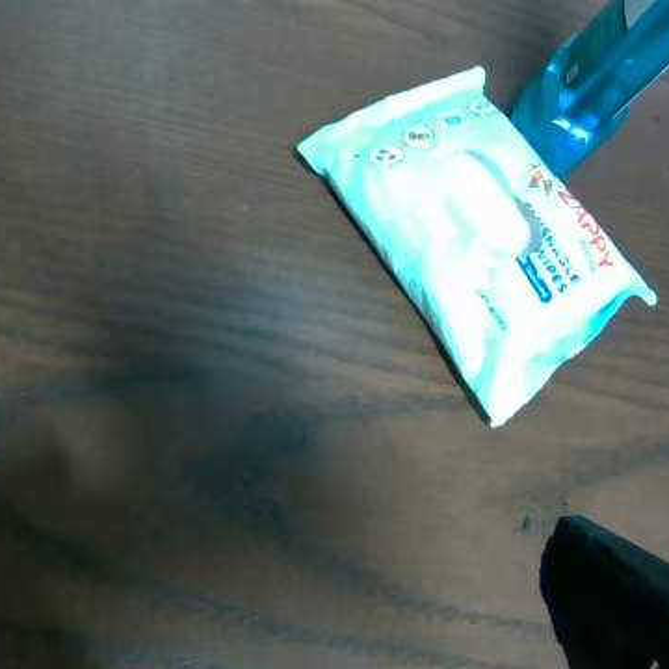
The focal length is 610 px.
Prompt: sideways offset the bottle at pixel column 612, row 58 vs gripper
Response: 5.4 inches right.

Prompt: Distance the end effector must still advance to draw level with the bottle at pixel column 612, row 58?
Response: 7.0 inches.

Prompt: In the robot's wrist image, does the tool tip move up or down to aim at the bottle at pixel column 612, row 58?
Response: Up.

